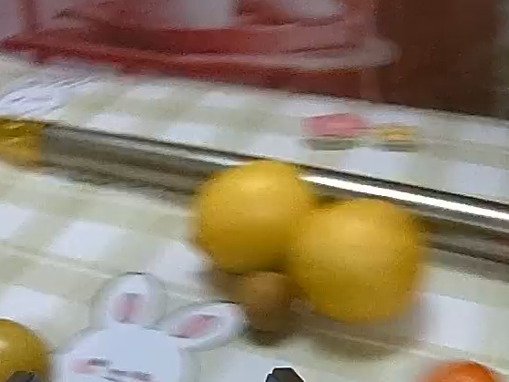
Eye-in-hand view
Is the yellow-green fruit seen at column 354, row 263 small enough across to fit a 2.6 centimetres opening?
no
